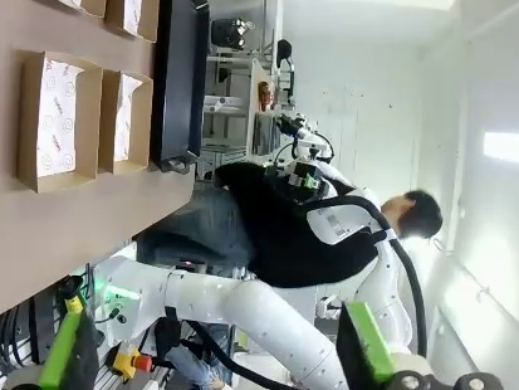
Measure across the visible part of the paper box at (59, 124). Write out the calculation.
Physical span ≈ 15.5 cm
Opposite edges: (56, 189), (63, 54)
Apparent span = sqrt((63 - 56)^2 + (189 - 54)^2) = 135 px
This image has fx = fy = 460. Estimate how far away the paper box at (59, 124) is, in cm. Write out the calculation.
Depth = focal length * physical span / apparent span = 460 * 15.5 / 135 = 52.8 cm
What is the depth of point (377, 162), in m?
4.797
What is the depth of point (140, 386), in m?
1.174
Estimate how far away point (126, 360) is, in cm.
108.0
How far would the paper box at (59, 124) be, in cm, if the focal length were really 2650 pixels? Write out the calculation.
Depth = focal length * physical span / apparent span = 2650 * 15.5 / 135 = 304.3 cm
